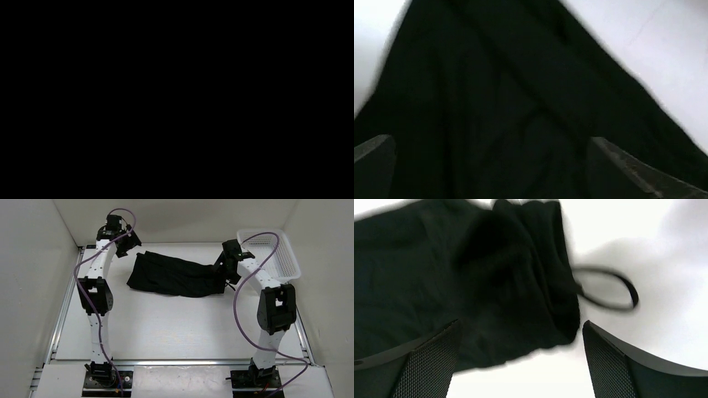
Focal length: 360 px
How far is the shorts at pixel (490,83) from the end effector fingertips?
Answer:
15.7 centimeters
